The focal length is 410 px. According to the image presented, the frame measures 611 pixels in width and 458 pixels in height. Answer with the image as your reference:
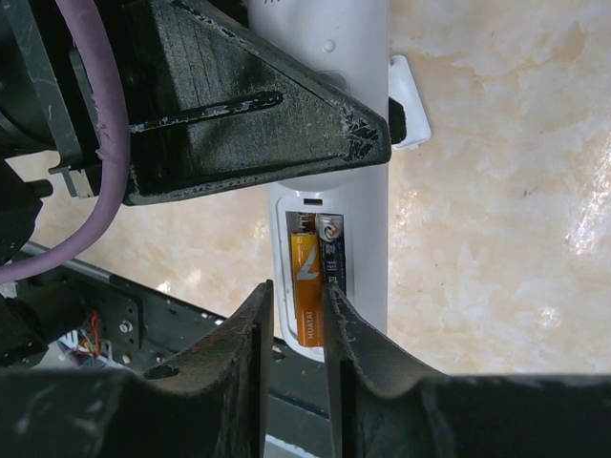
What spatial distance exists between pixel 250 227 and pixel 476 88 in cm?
20.9

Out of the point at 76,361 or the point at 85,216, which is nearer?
the point at 85,216

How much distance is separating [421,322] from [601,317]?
0.123 m

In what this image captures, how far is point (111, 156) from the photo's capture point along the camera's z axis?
0.399ft

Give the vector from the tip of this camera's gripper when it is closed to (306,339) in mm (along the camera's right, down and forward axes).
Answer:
(3, 21, 9)

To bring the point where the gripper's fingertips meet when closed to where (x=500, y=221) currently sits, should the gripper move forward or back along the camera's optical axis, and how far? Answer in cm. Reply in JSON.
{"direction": "forward", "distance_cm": 13.6}

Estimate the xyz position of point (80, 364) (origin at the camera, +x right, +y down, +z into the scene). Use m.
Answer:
(-0.290, 0.176, 0.530)

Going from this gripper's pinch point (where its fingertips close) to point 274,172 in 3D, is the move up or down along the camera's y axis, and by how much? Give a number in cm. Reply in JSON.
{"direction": "up", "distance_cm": 3.9}

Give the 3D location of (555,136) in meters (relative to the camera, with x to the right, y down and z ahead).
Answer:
(0.157, -0.058, 0.256)

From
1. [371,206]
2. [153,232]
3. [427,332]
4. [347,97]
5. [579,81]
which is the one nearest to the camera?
[347,97]

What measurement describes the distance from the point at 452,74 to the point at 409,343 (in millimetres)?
210

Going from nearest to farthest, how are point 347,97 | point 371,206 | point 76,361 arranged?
point 347,97 < point 371,206 < point 76,361

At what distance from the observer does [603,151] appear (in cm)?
24.8

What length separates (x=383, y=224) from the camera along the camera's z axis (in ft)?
0.480

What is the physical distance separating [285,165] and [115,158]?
0.051m

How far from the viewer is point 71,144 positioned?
0.424 feet

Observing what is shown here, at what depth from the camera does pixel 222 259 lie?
39.0 centimetres

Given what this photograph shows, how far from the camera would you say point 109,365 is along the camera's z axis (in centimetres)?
50.9

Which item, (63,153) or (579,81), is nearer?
(63,153)

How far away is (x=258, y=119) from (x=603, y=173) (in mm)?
236

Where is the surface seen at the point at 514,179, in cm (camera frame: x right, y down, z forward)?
(13.9, -3.3, 27.3)

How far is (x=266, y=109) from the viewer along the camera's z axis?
12.3 cm

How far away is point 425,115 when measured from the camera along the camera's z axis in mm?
280

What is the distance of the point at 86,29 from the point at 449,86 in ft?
0.745

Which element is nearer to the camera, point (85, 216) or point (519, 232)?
point (519, 232)

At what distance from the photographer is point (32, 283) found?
503 mm

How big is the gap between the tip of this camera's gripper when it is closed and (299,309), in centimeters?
1.1
